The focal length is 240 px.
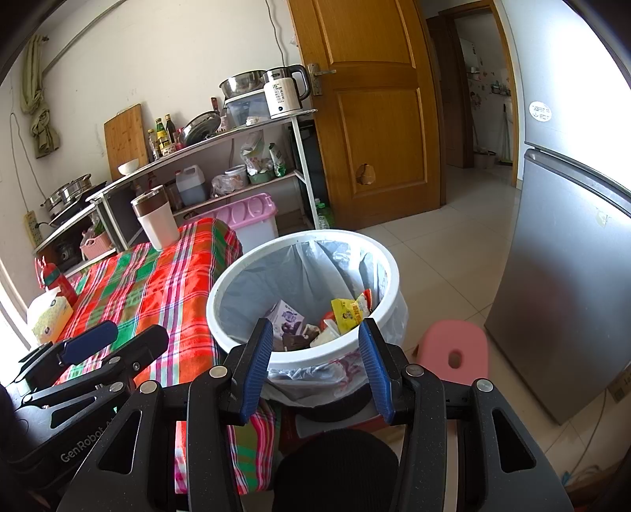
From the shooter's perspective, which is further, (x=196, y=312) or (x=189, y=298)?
(x=189, y=298)

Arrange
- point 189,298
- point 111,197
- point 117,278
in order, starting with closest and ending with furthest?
point 189,298, point 117,278, point 111,197

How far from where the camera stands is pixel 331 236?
0.378m

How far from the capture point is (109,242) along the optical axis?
90.6cm

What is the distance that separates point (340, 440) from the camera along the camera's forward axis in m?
0.224

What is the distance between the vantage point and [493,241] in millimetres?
1077

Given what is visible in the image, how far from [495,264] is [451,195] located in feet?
2.953

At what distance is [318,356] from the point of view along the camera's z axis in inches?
7.70

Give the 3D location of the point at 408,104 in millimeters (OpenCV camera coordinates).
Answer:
(529, -895, 1063)

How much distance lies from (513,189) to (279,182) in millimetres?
2109

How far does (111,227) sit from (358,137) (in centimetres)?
134.8

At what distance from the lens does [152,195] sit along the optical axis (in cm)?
42.1

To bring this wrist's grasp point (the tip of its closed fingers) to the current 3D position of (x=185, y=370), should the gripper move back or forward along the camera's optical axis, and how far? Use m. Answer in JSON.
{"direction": "forward", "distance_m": 0.078}

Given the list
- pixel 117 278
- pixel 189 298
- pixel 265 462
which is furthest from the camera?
pixel 117 278

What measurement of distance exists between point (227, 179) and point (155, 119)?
0.655m

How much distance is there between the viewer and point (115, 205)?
0.913m

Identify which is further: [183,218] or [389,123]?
[183,218]

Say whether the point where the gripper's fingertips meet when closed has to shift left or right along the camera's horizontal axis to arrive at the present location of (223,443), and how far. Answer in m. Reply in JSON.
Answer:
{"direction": "left", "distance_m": 0.025}

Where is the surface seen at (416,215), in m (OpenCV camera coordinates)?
(0.667, -0.322, 1.451)

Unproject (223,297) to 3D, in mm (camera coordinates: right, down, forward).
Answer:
(-121, 44, 312)

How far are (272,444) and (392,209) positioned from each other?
1387 mm

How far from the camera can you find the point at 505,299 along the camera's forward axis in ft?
1.767

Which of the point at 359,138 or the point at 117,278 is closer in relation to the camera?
the point at 117,278

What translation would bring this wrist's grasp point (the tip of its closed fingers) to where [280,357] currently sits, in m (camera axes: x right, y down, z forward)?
(-0.030, 0.045, 0.072)

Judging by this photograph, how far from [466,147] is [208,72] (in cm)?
255.2

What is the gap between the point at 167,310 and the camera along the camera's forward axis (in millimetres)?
297

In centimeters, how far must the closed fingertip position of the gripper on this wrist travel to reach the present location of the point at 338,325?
21.1
